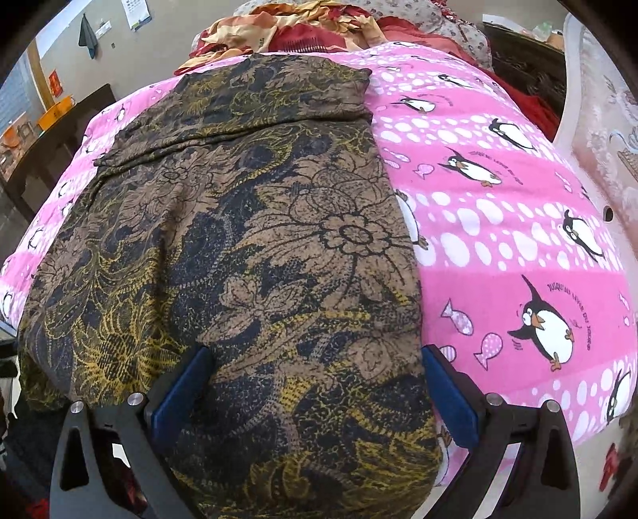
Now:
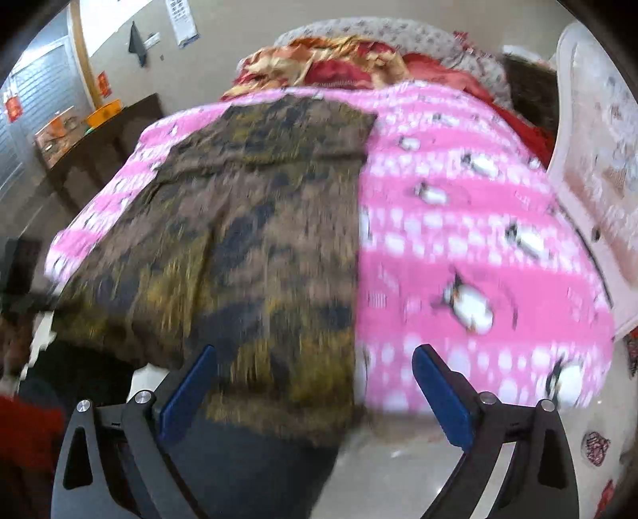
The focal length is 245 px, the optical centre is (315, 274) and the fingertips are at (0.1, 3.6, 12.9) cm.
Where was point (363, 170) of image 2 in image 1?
[373, 134]
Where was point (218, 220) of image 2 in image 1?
[170, 221]
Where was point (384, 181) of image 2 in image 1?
[405, 149]
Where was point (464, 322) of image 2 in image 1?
[547, 353]
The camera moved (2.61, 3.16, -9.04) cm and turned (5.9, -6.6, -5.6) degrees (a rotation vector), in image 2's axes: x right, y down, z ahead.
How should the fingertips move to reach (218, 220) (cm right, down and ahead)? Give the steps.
Same point in image 1: (170, 221)
Lens distortion: significant, but it mostly cancels in the depth
Corrected for the turn = (170, 221) rotated by (-5.9, 6.6, 5.6) degrees = (212, 238)
Parallax in y = 238 - 220 = 18 px
Pixels from centre = 238 - 274 = -36 px
Depth = (focal length * move down - pixels from centre * move ahead) / parallax = (245 * 3.16 - (-36) * (-9.04)) / 18 = (774.2 - 325.44) / 18 = 448.76 / 18 = 24.9 cm
Right of the camera: about -10.6 cm
Down from the camera: about -6.0 cm
Offset = (right, down, depth) - fingertips = (-10.6, -6.0, 24.9) - (0.1, 3.6, 12.9) = (-10.7, -9.6, 12.0) cm
If I closed now, would that point be between the fingertips? no
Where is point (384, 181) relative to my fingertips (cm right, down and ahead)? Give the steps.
Same point in image 1: (405, 149)
Lens distortion: too large to triangulate
Depth by eye: about 26.9 cm
Right of the camera: about 8.2 cm
Down from the camera: about -11.1 cm
Offset = (right, down, depth) - fingertips = (8.2, -11.1, 26.9) - (0.1, 3.6, 12.9) = (8.1, -14.7, 14.0) cm
If I closed now, would that point be between the fingertips? no
